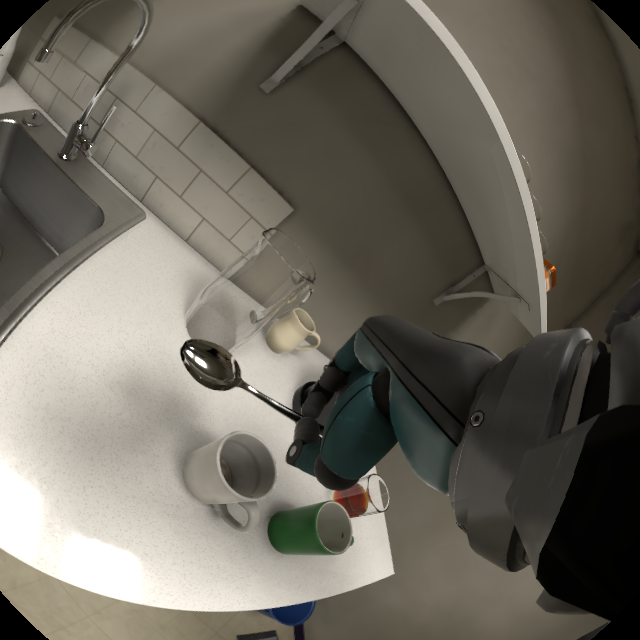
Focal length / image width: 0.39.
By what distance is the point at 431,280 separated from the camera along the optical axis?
2.014 ft

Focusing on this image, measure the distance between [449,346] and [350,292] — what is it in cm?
55.6

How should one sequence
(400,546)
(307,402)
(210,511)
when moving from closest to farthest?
(307,402)
(210,511)
(400,546)

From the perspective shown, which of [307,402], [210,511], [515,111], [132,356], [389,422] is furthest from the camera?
[515,111]

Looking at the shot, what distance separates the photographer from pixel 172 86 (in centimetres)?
28.2

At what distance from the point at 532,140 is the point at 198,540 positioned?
1.00 m

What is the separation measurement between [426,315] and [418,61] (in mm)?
622

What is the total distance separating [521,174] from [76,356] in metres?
0.62

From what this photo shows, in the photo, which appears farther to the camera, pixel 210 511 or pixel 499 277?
pixel 499 277

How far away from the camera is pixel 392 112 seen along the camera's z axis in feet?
1.19

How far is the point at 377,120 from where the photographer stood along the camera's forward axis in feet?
1.23

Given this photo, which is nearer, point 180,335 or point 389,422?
point 389,422

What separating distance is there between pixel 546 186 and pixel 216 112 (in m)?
0.84

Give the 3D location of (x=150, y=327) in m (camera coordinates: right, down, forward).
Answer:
(-0.255, 0.011, 0.321)

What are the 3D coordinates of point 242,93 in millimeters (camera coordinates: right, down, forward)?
(-145, -425, 323)

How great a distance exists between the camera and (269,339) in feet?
1.76

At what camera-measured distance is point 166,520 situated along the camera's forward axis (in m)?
0.18

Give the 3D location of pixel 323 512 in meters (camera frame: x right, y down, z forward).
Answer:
(0.005, 0.282, 0.295)

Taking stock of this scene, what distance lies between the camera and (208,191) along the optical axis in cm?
43.6

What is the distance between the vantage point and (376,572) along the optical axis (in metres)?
0.33

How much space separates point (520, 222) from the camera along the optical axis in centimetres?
29.3

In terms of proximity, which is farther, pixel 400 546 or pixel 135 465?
pixel 400 546

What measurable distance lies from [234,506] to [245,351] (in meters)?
0.29
